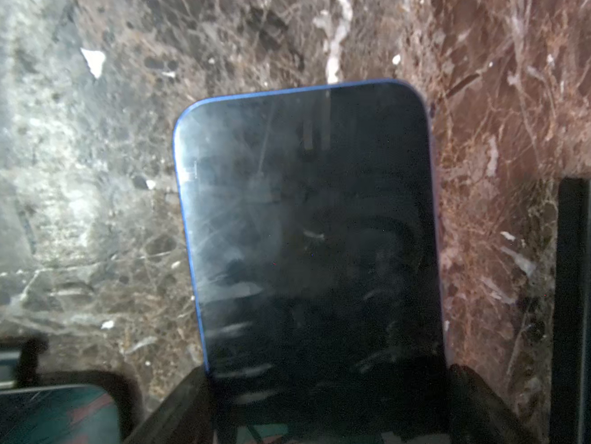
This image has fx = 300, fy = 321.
[INFO] depth of the blue-edged phone @ [306, 222] (centimeters): 8
[INFO] width of the blue-edged phone @ [306, 222] (centimeters): 7
